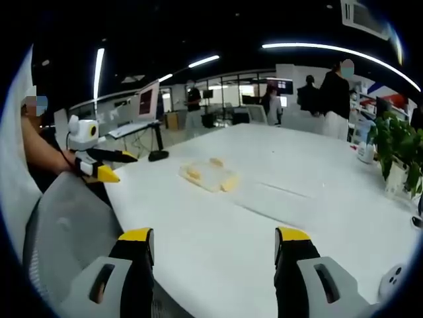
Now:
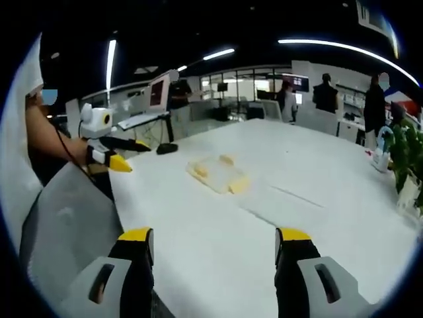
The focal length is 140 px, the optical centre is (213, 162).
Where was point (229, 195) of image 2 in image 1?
[221, 193]
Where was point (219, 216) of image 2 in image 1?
[214, 212]
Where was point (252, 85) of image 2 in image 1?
[237, 90]
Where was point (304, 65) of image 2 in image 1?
[288, 68]
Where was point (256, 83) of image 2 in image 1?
[240, 89]
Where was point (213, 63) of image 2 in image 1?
[198, 70]
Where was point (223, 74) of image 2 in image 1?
[208, 81]
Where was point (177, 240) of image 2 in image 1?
[177, 237]
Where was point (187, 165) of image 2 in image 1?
[179, 170]
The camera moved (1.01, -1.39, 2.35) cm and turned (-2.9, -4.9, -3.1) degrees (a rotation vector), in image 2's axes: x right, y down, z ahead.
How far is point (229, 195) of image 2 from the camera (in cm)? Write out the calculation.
Same point in image 1: (221, 193)
Lens distortion: small
Corrected for the turn = (221, 193) rotated by (2.9, 4.9, 3.1) degrees = (231, 187)
Disparity in y = 187 - 195 = -8 px, too small to triangulate
Depth ≈ 31.8 cm
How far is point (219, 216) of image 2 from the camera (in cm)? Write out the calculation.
Same point in image 1: (214, 212)
Lens distortion: small
Corrected for the turn = (214, 212) rotated by (2.9, 4.9, 3.1) degrees = (223, 205)
Disparity in y = 205 - 216 = -11 px
Pixels from centre = 205 - 162 = 43 px
Depth = (focal length × move down - pixels from centre × move ahead) / disparity = (140 × (-1.39) - 43 × 2.35) / (-11) = (-194.6 - 101.05) / (-11) = -295.65 / (-11) = 26.9 cm
